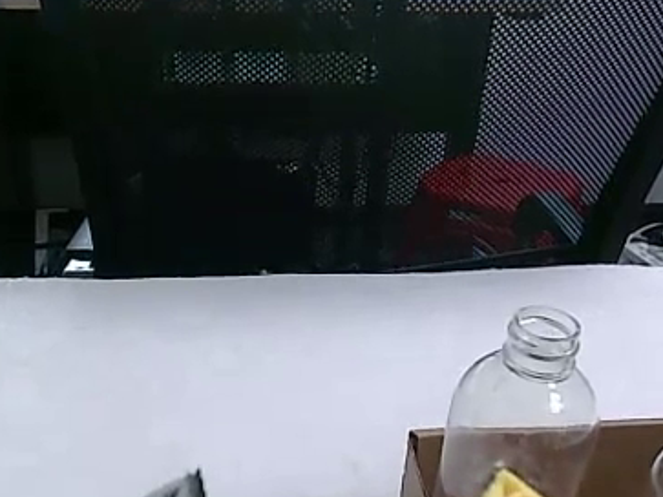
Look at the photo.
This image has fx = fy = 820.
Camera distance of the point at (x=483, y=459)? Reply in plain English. Estimated at 11.1 in.
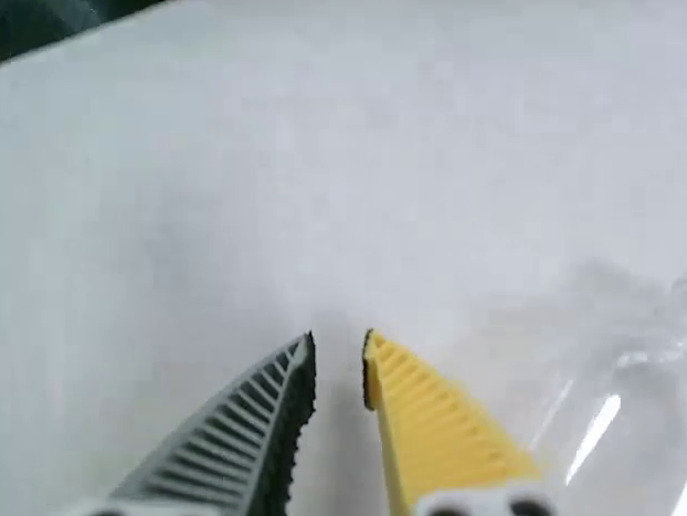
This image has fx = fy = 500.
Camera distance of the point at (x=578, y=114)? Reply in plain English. Estimated at 6.5 in.
